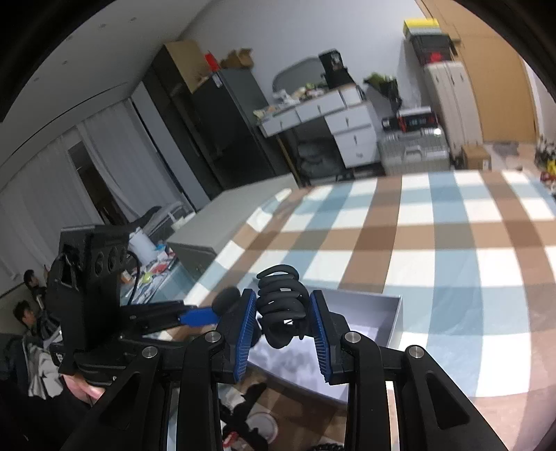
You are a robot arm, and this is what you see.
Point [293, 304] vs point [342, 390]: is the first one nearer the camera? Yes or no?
yes
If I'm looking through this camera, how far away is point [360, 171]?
Roughly 161.0 centimeters.
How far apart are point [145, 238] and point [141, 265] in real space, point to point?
Best guess: 16.2 centimeters.
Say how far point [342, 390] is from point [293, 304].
approx 13.0 centimeters
